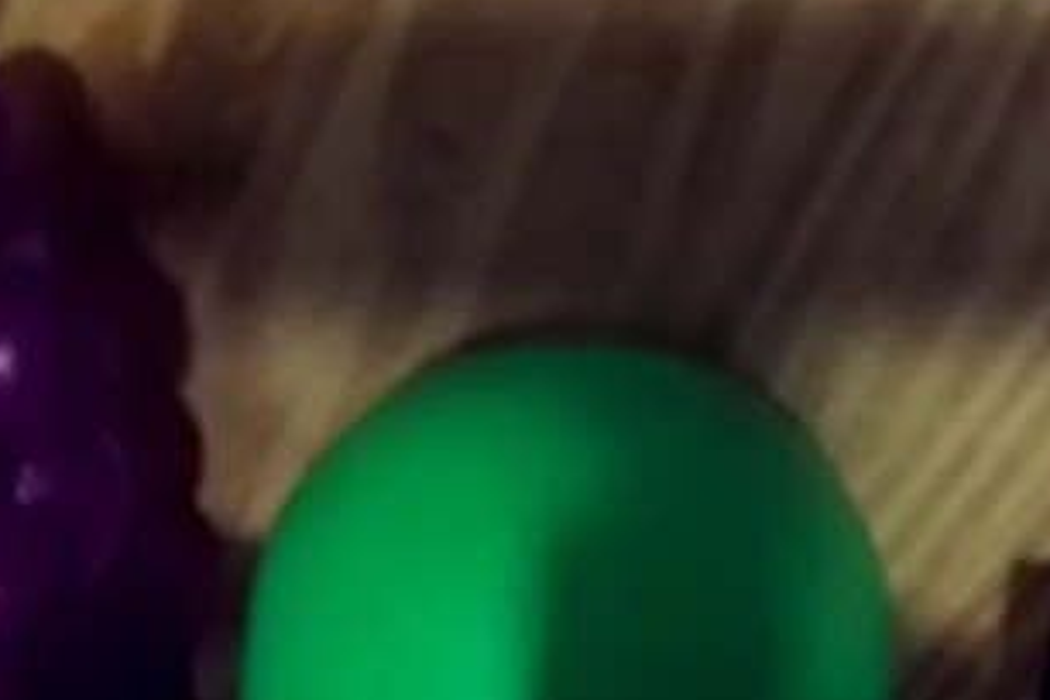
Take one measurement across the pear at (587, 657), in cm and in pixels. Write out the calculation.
Physical size ≈ 6.2 cm
Endpoints: (241, 657), (893, 657)
Size in the image = 893 − 241 = 652 px
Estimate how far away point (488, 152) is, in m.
0.15
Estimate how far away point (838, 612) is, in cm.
11.7
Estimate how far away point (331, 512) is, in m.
0.12
